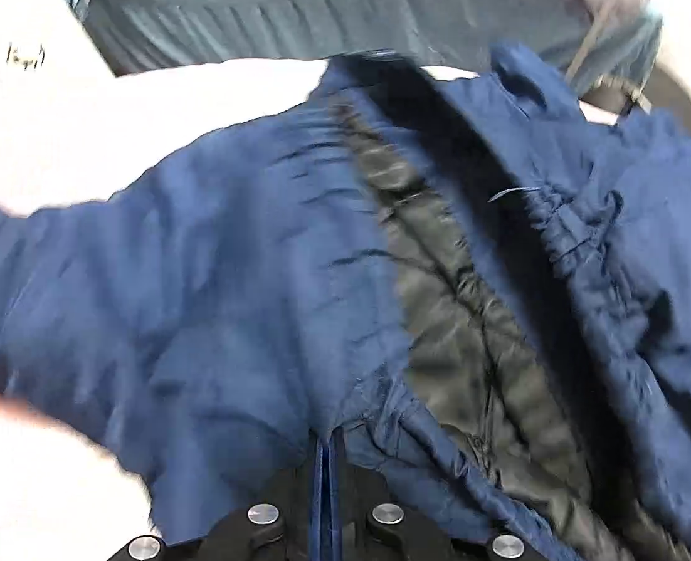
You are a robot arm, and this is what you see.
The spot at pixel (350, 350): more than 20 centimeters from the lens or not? no
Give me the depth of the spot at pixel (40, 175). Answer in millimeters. 268 millimeters
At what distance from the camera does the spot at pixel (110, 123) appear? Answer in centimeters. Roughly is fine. 28 centimeters
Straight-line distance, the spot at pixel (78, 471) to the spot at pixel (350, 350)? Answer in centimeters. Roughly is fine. 20 centimeters
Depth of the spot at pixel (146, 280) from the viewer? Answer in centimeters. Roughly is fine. 16 centimeters
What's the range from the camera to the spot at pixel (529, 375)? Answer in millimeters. 141 millimeters
